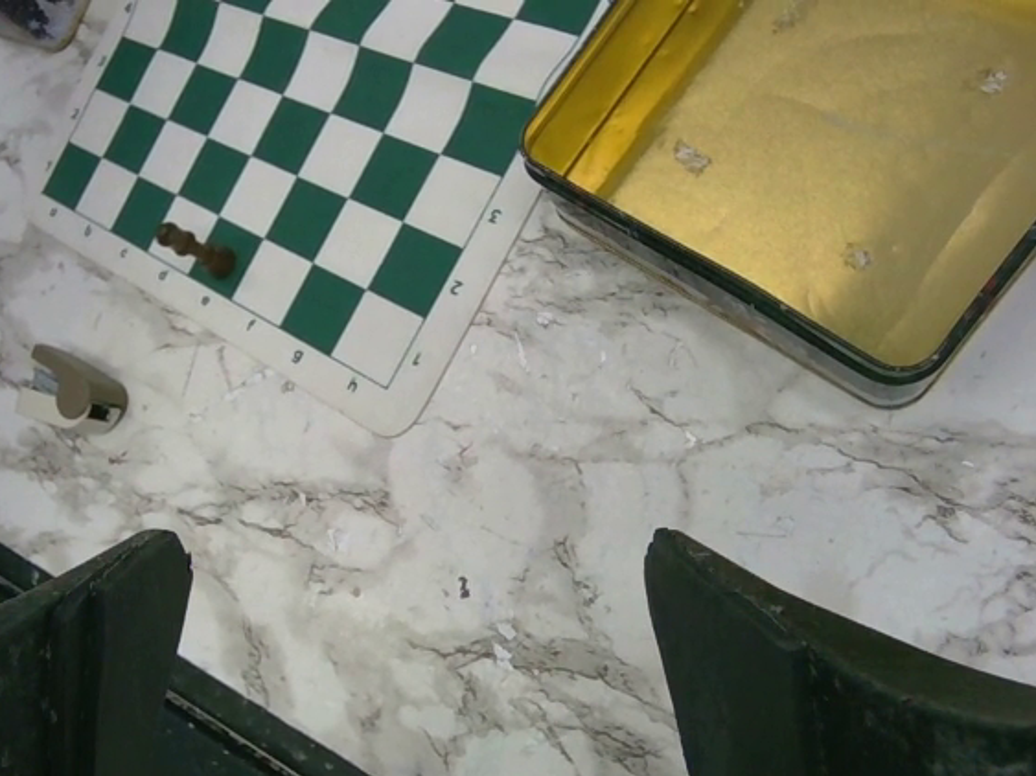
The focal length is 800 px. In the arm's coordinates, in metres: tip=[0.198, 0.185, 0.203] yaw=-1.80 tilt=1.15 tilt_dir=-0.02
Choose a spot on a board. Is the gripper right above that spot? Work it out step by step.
Board: pixel (297, 127)
Spot straight below the gripper: (629, 593)
Error right in the image ≈ -0.158 m
Error up in the image ≈ 0.247 m
Image right, in the arm's axes = (cos(yaw), sin(yaw)) = (cos(-1.80), sin(-1.80)) = (-0.227, -0.974)
Image up, in the arm's axes = (-sin(yaw), cos(yaw)) = (0.974, -0.227)
Move = error right · image right + error up · image up = -0.158 · (-0.227, -0.974) + 0.247 · (0.974, -0.227) = (0.276, 0.098) m
Target = tip + move = (0.198, 0.185) + (0.276, 0.098) = (0.474, 0.283) m
Distance to move = √(0.276² + 0.098²) = 0.293 m
Lined up (within 0.02 m)? 0.293 ≥ 0.02, so no
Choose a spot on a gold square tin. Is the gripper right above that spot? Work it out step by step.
Gold square tin: pixel (828, 155)
Spot straight below the gripper: (629, 593)
Error right in the image ≈ 0.090 m
Error up in the image ≈ 0.163 m
Image right, in the arm's axes = (cos(yaw), sin(yaw)) = (cos(-1.80), sin(-1.80)) = (-0.227, -0.974)
Image up, in the arm's axes = (-sin(yaw), cos(yaw)) = (0.974, -0.227)
Move = error right · image right + error up · image up = 0.090 · (-0.227, -0.974) + 0.163 · (0.974, -0.227) = (0.138, -0.125) m
Target = tip + move = (0.198, 0.185) + (0.138, -0.125) = (0.336, 0.060) m
Distance to move = √(0.138² + (-0.125)²) = 0.186 m
Lined up (within 0.02 m)? 0.186 ≥ 0.02, so no
